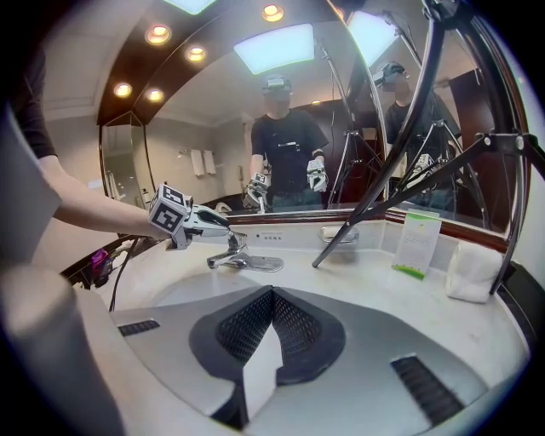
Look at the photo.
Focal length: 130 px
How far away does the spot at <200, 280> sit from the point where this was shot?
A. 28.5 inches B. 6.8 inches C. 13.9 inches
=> C
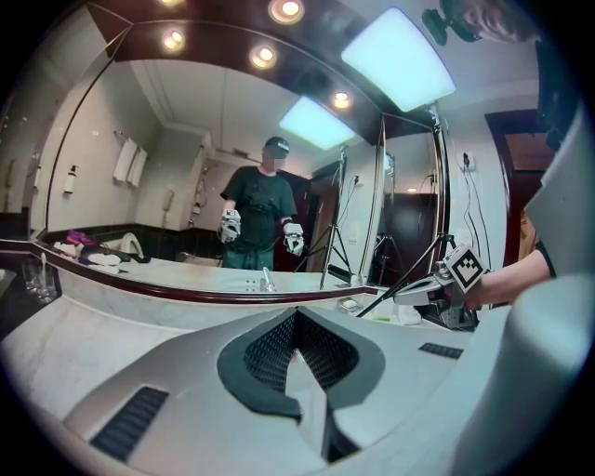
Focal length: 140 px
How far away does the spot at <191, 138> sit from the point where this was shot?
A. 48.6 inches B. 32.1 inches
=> A
